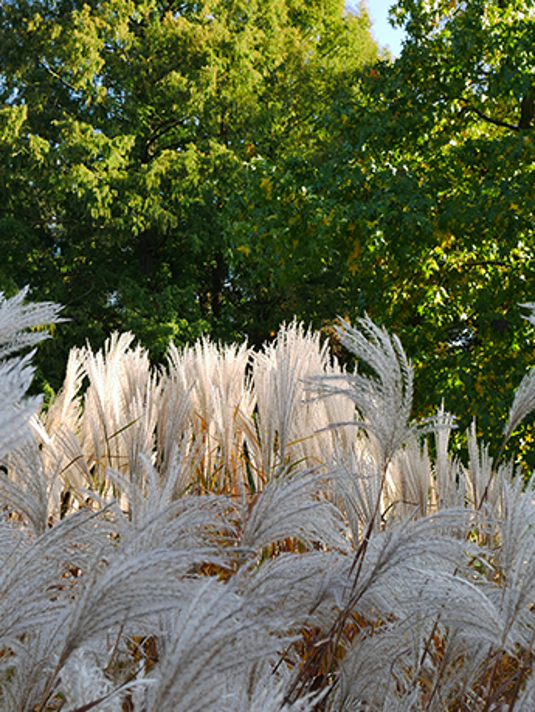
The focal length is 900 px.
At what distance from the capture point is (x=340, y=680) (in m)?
1.66

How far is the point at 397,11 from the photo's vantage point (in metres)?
10.3

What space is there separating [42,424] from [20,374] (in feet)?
7.05

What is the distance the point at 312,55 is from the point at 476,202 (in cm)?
1269

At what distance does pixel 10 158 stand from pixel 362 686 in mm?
16477

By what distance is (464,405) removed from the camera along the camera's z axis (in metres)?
7.99

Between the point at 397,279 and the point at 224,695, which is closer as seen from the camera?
the point at 224,695

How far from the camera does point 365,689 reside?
1.71 meters

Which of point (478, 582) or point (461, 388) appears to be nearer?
point (478, 582)

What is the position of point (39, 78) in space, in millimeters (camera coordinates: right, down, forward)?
(-4530, -5515, 17541)

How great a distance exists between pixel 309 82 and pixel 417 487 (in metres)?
16.7

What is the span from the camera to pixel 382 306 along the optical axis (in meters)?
9.53

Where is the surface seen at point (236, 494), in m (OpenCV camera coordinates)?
(-0.11, 0.50, 3.31)

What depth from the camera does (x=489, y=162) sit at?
850 cm

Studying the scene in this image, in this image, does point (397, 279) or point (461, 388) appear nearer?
point (461, 388)

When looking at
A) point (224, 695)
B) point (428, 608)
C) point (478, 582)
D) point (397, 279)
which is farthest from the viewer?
point (397, 279)

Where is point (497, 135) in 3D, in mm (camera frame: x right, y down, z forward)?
(2420, -2325, 9433)

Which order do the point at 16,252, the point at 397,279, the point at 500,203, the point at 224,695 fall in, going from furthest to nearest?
1. the point at 16,252
2. the point at 397,279
3. the point at 500,203
4. the point at 224,695

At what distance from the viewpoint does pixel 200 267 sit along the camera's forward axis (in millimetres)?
19132

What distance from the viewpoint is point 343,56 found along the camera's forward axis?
64.2ft

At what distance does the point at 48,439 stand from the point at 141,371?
796mm

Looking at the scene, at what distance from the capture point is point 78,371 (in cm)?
383

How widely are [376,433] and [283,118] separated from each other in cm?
1735
